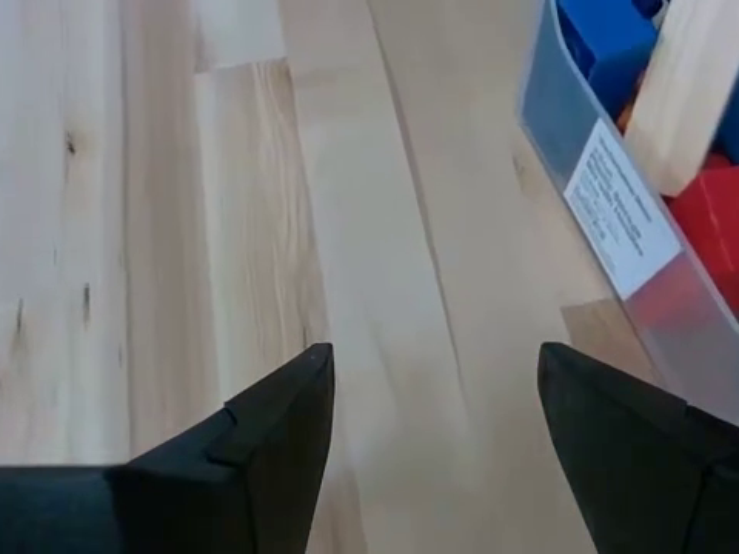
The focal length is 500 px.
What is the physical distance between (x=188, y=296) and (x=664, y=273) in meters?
0.169

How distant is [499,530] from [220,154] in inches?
7.28

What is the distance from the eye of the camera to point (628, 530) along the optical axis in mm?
72

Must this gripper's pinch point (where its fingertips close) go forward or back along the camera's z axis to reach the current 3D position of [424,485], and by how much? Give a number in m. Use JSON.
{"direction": "forward", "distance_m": 0.060}

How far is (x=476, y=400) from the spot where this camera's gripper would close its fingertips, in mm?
77

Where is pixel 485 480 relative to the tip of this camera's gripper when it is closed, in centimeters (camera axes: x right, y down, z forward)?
(2.5, 5.0, 5.9)

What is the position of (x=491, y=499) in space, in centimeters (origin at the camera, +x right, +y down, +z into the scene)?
(4.2, 7.5, 16.6)

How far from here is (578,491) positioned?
0.088 meters

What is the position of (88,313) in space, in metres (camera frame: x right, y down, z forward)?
(-0.110, 0.014, 0.199)

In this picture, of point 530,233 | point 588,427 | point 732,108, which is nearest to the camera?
point 588,427

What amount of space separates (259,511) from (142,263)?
0.538ft

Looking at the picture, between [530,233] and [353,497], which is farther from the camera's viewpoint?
[530,233]

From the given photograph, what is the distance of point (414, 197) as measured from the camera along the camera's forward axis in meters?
0.208

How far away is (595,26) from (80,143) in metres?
0.214

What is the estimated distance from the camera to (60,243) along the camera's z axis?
210 mm

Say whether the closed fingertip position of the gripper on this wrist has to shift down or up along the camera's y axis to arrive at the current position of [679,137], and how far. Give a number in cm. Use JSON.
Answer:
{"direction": "up", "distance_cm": 6.2}

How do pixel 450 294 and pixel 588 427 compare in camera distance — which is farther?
pixel 450 294

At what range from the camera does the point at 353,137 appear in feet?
0.724

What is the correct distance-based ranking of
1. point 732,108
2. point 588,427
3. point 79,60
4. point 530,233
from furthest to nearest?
point 79,60 > point 530,233 > point 732,108 > point 588,427

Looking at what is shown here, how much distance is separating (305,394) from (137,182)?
174 millimetres

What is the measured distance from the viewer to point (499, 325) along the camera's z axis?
187 mm

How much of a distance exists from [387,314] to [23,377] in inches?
5.46

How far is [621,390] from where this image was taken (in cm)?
7.9

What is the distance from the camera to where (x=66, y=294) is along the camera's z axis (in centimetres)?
20.2

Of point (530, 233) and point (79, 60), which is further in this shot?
point (79, 60)

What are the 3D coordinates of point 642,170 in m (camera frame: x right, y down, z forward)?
(0.081, -0.032, 0.144)

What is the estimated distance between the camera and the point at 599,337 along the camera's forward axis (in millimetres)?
183
